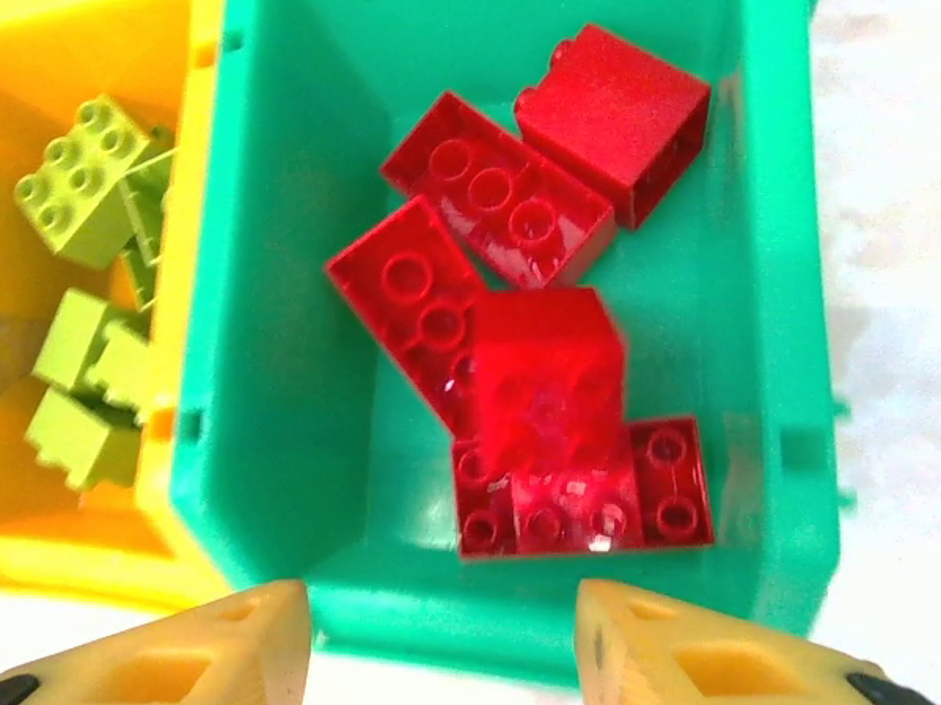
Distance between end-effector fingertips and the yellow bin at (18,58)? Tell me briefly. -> The separation between the fingertips and the yellow bin at (18,58) measures 8.2 in.
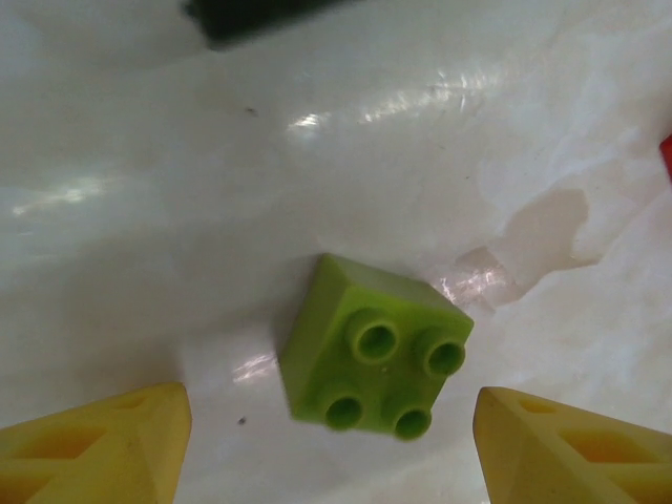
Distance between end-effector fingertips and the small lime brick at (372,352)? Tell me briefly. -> The separation between the fingertips and the small lime brick at (372,352) measures 0.9 in.
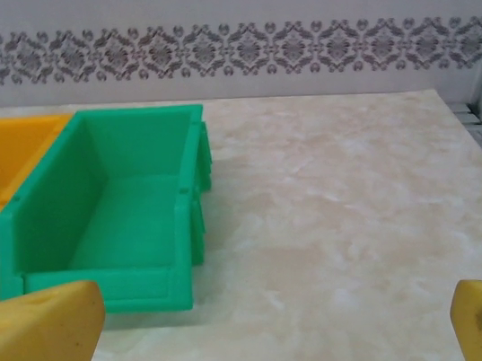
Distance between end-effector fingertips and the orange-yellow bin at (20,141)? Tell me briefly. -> The separation between the fingertips and the orange-yellow bin at (20,141) measures 13.6 in.
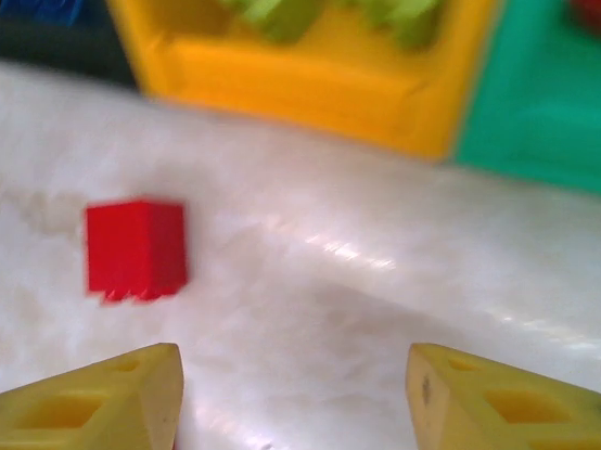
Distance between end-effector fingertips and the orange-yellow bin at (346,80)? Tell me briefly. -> The separation between the fingertips and the orange-yellow bin at (346,80) measures 3.6 in.
